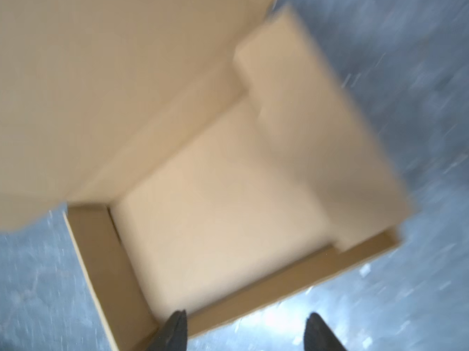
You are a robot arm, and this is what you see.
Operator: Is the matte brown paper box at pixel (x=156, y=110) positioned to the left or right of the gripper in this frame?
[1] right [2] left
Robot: 2
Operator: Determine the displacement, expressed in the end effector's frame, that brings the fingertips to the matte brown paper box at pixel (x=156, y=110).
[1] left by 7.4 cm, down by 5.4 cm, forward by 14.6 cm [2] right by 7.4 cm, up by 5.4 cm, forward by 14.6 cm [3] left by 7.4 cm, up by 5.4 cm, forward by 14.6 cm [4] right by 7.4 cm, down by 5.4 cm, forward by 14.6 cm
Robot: 3
